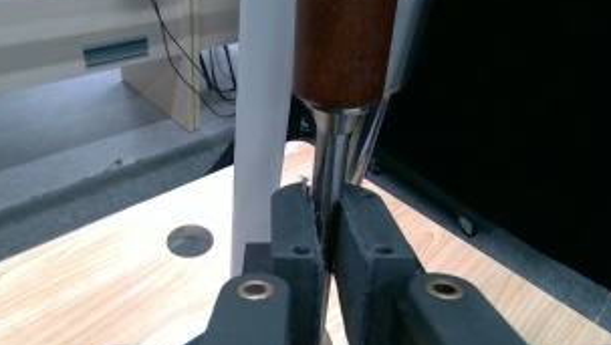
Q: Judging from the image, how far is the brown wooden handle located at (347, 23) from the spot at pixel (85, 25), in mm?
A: 1381 mm
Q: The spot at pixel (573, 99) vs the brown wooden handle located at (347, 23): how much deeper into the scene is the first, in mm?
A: 969 mm
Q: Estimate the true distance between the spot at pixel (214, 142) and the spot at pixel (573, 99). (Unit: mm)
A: 1146 mm
